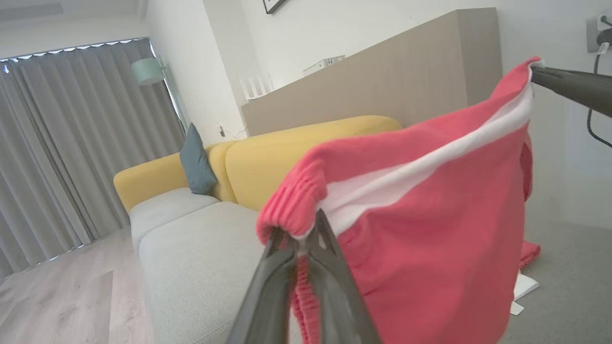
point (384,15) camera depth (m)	1.149
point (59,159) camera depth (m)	2.837
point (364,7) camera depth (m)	1.214
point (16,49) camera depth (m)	2.609
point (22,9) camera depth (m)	2.412
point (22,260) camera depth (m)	2.609
